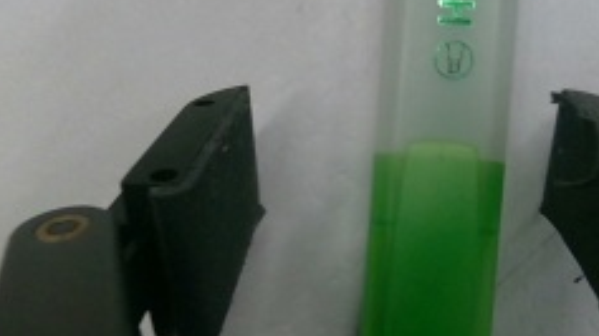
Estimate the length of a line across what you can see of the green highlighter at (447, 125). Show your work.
Physical size ≈ 2.3 cm
Endpoints: (380, 120), (506, 130)
Apparent size = √((506 - 380)² + (130 - 120)²) = 126 px
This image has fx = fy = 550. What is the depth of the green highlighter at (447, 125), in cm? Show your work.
Distance from the camera = focal length · physical size / apparent size = 550 · 2.3 / 126 = 10.0 cm
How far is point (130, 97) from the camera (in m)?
0.11
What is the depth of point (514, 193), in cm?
10.7
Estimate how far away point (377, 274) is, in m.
0.10
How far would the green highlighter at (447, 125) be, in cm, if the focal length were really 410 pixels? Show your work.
Distance from the camera = focal length · physical size / apparent size = 410 · 2.3 / 126 = 7.5 cm
